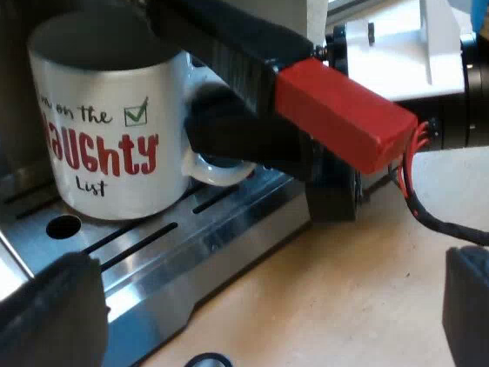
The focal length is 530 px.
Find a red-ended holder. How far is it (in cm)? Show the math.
Pixel: (327, 106)
Edge pixels: (275, 80), (403, 152)
Apparent size = √((403 − 275)² + (152 − 80)²) = 147 px
Physical size ≈ 4.9 cm
Depth = focal length × physical size ÷ apparent size = 530 × 4.9 ÷ 147 = 17.7 cm
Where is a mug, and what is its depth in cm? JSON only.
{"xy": [110, 123], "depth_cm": 26.5}
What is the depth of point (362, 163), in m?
0.167
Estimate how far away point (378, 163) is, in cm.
16.5
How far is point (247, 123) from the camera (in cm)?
26.2
